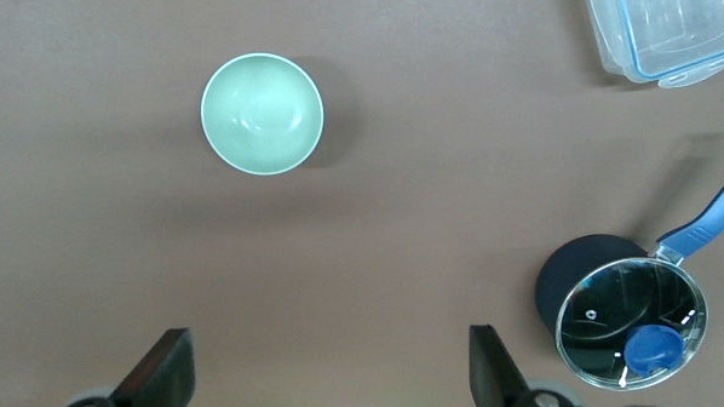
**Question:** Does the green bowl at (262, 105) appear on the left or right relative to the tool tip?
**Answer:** That's left.

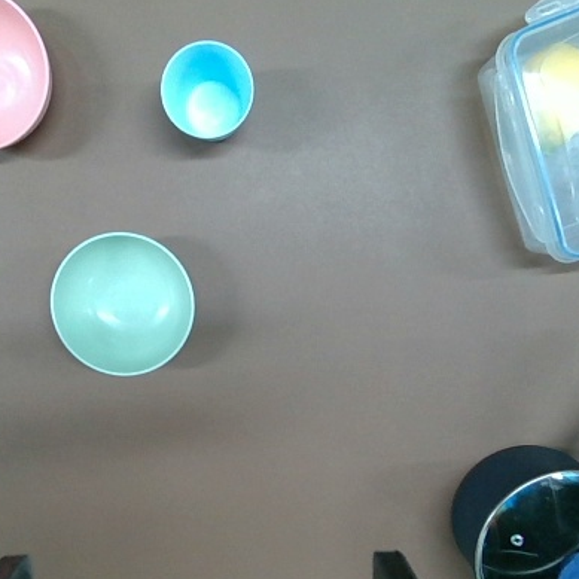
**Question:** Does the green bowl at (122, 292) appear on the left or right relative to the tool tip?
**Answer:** That's left.

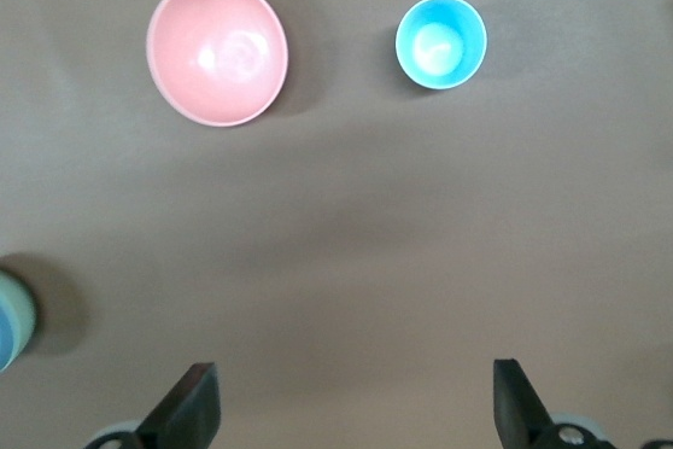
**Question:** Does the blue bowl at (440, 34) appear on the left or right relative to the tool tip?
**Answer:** That's right.

